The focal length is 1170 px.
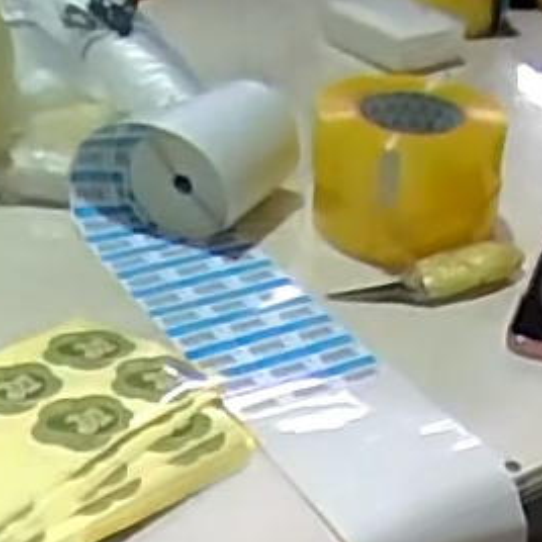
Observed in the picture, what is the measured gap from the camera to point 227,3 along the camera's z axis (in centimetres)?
125.0

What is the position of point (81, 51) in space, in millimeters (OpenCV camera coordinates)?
(-162, -187, 1029)

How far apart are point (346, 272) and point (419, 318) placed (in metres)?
0.068

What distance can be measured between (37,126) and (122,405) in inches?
13.43

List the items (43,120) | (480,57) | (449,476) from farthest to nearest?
(480,57) → (43,120) → (449,476)

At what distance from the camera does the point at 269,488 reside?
2.052ft

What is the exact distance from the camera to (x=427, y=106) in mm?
860

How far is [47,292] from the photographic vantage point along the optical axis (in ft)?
2.633

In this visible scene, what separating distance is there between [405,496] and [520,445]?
0.080 m

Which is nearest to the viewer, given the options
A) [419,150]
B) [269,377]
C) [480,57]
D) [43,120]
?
[269,377]

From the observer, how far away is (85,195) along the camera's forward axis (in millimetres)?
865

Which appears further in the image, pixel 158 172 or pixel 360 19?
pixel 360 19

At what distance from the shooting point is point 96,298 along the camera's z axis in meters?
0.796

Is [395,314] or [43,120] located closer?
[395,314]

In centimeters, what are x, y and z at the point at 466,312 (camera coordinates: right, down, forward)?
(13.0, 2.7, 77.2)

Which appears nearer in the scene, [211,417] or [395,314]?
[211,417]

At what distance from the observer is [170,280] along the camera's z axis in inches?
31.48

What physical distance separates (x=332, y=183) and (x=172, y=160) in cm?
11.3

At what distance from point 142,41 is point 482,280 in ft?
1.357

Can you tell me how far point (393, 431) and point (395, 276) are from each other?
0.168 m

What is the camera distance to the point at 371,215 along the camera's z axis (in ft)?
2.681

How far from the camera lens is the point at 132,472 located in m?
0.612

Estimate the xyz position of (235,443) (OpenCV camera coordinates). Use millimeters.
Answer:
(-20, 96, 645)
